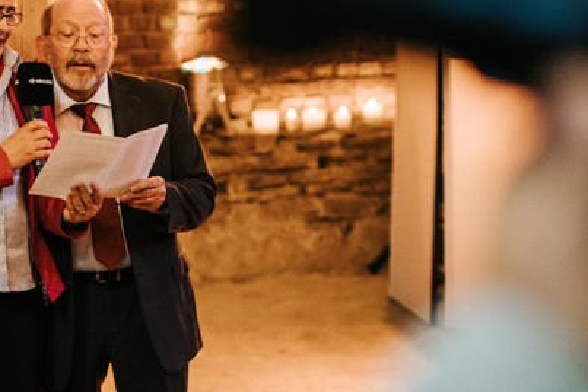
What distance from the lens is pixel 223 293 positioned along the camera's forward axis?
24.3ft

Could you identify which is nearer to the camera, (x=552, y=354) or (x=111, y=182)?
(x=552, y=354)

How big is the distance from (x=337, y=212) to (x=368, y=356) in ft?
5.38

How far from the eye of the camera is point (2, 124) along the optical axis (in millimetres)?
3272

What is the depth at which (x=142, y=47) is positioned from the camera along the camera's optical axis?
7.12 metres

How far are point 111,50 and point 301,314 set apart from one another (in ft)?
12.0

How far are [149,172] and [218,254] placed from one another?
160 inches

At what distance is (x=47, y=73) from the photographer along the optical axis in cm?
333

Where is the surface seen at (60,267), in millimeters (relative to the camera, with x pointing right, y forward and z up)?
(-575, 3492, -175)

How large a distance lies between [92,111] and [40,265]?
44 cm

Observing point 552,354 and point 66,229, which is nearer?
point 552,354

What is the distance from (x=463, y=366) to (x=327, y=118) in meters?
5.76

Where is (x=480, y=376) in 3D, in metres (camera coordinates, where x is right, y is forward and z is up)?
(0.26, 1.95, -0.25)

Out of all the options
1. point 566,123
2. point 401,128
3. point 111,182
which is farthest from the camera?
point 401,128

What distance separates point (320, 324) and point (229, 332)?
1.52 ft

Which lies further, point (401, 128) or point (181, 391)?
point (401, 128)

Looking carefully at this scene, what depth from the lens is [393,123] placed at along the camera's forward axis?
305 inches

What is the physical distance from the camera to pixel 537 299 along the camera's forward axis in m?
1.96

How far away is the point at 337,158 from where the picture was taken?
25.5ft

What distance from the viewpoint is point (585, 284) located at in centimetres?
196

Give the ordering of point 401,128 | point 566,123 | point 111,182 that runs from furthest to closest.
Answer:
point 401,128 → point 111,182 → point 566,123

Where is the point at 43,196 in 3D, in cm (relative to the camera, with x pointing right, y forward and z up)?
(-59, 331, 0)

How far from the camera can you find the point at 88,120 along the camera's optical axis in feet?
11.6
